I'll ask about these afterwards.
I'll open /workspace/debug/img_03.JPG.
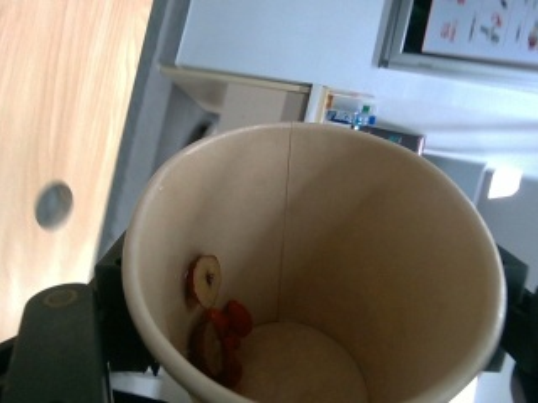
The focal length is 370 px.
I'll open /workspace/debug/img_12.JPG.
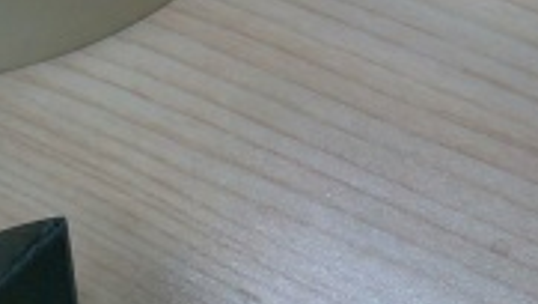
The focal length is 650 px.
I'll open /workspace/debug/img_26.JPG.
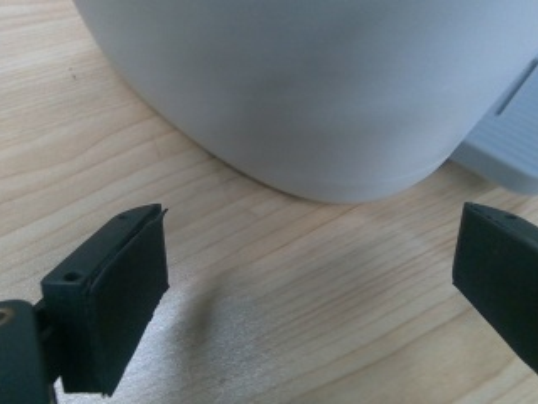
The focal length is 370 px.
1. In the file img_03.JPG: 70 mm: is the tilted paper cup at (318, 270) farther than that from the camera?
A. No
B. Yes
B
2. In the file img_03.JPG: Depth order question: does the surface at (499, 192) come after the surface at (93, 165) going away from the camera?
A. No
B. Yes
B
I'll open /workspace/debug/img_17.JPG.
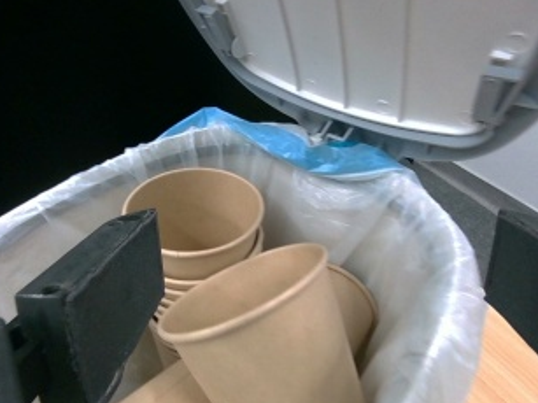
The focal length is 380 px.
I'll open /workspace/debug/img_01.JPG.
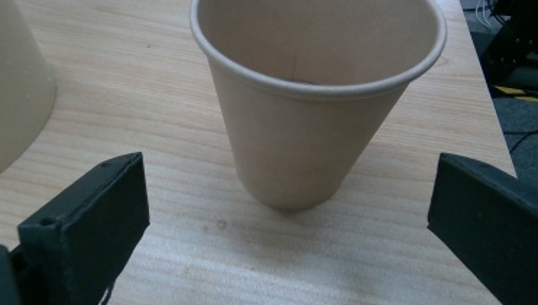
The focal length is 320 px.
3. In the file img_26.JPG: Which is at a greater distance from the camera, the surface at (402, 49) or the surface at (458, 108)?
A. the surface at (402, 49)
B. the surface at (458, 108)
B
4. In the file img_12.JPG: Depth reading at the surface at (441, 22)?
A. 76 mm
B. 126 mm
B
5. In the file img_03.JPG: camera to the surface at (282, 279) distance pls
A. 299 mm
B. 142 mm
B
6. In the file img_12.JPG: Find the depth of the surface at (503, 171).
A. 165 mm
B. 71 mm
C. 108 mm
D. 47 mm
C
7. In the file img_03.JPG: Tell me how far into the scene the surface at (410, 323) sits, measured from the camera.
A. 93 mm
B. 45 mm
A
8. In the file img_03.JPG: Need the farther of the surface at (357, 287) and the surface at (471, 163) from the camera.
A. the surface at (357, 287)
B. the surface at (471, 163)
B
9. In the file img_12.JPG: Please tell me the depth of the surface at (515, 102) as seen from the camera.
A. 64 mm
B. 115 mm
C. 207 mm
B
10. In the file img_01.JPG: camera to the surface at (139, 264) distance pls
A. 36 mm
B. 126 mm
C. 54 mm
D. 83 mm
B
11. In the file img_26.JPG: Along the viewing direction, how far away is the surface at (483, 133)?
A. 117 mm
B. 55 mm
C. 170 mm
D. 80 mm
A
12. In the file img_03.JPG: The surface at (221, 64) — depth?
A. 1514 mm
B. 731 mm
A
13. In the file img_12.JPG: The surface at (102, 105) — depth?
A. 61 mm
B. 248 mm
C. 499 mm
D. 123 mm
D
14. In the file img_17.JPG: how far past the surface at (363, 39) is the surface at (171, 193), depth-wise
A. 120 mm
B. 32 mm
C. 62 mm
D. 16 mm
C
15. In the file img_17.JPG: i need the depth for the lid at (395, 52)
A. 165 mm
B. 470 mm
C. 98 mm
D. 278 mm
A
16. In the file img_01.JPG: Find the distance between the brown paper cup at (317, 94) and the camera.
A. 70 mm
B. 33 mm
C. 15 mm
A
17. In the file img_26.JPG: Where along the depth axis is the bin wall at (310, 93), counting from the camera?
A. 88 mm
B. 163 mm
A
